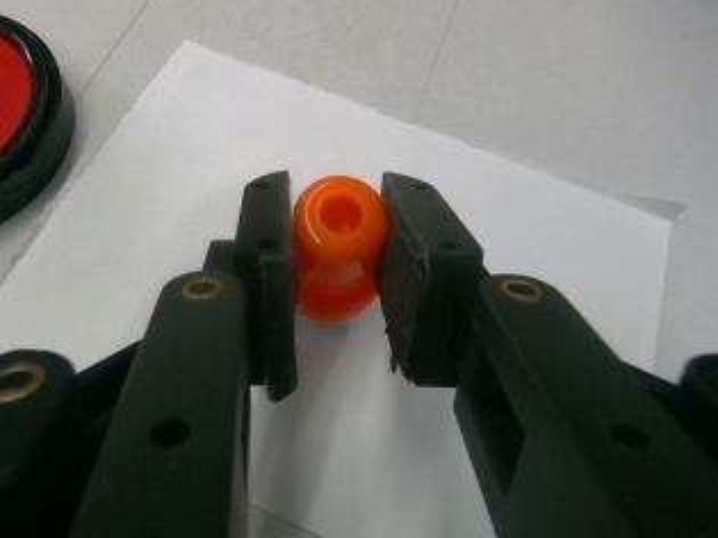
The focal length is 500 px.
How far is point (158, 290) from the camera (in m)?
0.119
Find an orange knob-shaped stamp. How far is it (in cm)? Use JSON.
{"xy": [340, 249], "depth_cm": 10.0}
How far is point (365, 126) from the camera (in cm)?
14.0
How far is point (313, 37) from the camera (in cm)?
15.2
